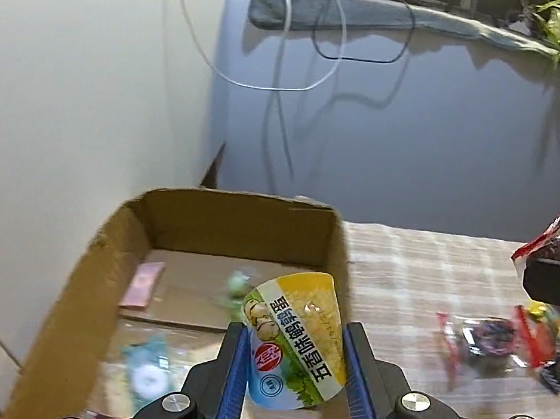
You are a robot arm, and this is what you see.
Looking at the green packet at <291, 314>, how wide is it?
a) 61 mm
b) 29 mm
b)
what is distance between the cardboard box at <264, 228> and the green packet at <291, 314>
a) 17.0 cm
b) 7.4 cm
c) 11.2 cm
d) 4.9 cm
a)
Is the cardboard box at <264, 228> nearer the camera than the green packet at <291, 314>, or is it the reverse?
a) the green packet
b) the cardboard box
a)
